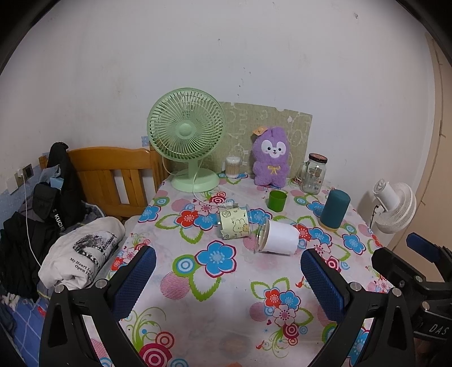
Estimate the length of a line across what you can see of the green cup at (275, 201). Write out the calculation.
Actual size ≈ 6.6 cm
Endpoints: (273, 211), (279, 190)
Size in pixels = √((279 - 273)² + (211 - 190)²) = 22 px
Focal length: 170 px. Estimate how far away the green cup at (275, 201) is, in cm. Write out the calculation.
Distance = focal length · actual size / size in pixels = 170 · 6.6 / 22 = 51.0 cm
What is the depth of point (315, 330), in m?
0.196
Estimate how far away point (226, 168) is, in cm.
66.1
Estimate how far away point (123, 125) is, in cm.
58.8
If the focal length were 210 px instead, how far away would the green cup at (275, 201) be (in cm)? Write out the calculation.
Distance = focal length · actual size / size in pixels = 210 · 6.6 / 22 = 63.0 cm
